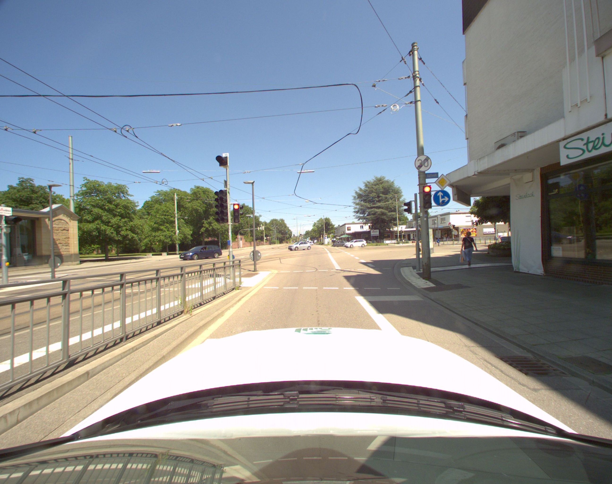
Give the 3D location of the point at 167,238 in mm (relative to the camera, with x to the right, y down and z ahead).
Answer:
(-22784, -393, 36393)

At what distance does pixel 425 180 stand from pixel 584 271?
481 centimetres

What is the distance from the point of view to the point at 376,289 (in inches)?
284

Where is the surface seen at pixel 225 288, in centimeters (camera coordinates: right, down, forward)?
(-243, 138, 661)

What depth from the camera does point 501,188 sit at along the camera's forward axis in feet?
29.7

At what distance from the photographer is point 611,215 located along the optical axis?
703 cm

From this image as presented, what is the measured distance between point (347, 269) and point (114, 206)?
96.4 ft

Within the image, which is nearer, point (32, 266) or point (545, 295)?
point (545, 295)

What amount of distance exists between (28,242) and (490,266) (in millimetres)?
35114

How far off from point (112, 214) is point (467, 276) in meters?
35.5

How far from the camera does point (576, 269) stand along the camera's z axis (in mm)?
6174

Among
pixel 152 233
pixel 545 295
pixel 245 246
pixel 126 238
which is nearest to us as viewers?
pixel 545 295

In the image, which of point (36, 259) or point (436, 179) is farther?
point (36, 259)

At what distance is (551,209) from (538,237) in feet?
2.95

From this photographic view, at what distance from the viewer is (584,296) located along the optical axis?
4832mm

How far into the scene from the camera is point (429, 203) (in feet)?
26.3

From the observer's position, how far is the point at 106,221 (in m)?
25.2

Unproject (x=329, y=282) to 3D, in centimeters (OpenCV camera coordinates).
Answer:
(71, 154, 850)

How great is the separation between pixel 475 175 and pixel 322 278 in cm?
633

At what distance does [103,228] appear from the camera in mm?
23963

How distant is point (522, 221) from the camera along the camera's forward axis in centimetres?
755

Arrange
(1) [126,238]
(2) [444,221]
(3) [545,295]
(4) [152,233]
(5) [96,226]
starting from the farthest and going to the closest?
(2) [444,221]
(4) [152,233]
(1) [126,238]
(5) [96,226]
(3) [545,295]

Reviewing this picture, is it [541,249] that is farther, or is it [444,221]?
[444,221]
